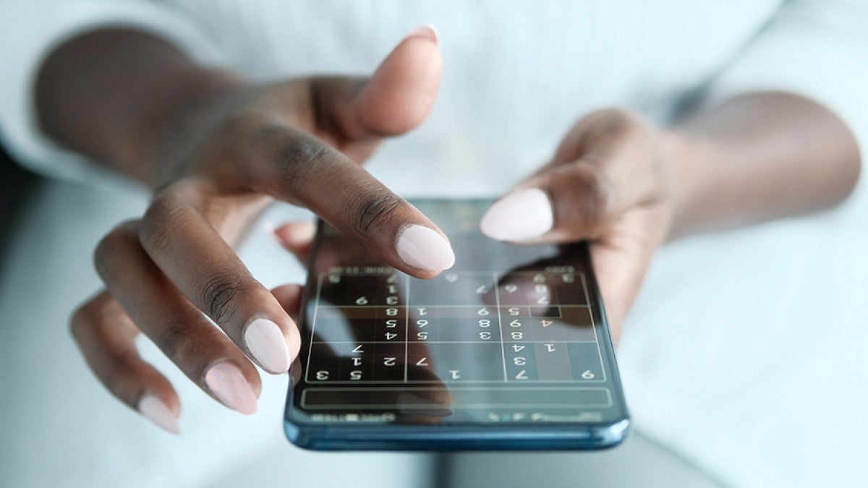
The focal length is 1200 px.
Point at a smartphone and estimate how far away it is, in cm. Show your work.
Pixel: (454, 348)
Edge pixels: (303, 345), (613, 350)
Size in pixels = √((613 - 303)² + (350 - 345)²) = 310 px
Physical size ≈ 7.3 cm
Depth = focal length × physical size / size in pixels = 1200 × 7.3 / 310 = 28.3 cm
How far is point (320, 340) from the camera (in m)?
0.29
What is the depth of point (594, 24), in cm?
41.0
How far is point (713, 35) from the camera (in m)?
0.42
